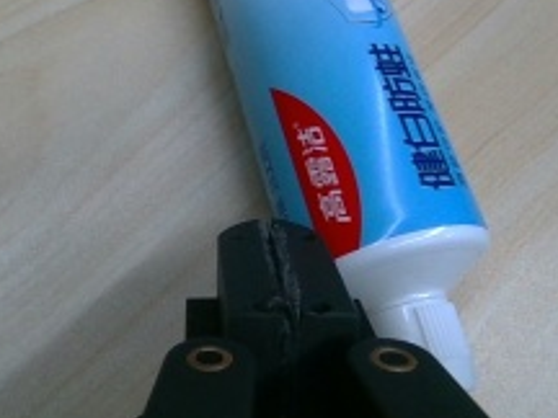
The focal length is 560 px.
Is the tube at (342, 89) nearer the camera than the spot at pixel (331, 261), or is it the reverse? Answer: the spot at pixel (331, 261)
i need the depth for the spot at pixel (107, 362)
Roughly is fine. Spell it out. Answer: eleven centimetres
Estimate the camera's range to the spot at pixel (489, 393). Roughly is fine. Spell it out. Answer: thirteen centimetres
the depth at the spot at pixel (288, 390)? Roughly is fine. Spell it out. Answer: eight centimetres
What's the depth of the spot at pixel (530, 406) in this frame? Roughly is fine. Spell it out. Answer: thirteen centimetres
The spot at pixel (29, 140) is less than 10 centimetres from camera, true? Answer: no
